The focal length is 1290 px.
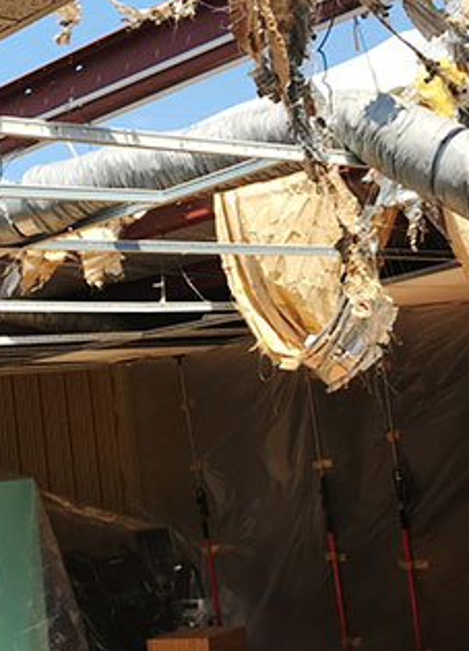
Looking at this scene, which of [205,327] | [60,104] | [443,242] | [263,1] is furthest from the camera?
[205,327]

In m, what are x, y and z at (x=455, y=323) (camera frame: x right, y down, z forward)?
(1.33, -0.01, 7.71)

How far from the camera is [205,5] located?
346 centimetres

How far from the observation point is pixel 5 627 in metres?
8.20

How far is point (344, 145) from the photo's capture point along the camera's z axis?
3.58m

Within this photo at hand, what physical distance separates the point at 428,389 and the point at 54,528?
3.18 meters

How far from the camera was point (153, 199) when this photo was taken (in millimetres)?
3738

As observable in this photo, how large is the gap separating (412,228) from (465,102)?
0.54 m

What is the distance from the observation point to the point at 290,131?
3.45 meters

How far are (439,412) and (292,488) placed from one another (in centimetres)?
135

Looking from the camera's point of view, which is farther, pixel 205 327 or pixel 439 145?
pixel 205 327

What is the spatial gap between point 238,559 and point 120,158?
19.0 feet

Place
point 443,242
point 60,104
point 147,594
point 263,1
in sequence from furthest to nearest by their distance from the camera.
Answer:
1. point 147,594
2. point 443,242
3. point 60,104
4. point 263,1

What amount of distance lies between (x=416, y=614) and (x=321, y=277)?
3.38 m

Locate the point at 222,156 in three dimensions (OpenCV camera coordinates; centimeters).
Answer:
(-3, -47, 360)

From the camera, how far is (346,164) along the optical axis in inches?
143

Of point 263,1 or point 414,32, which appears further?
point 414,32

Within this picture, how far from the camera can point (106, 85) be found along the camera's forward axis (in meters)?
3.99

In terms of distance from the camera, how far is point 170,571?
943 centimetres

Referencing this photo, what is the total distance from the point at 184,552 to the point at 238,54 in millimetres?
6411

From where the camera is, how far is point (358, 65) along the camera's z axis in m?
4.49

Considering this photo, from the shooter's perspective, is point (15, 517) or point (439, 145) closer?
point (439, 145)

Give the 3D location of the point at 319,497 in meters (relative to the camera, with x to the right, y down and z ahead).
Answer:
(0.56, 1.13, 8.50)
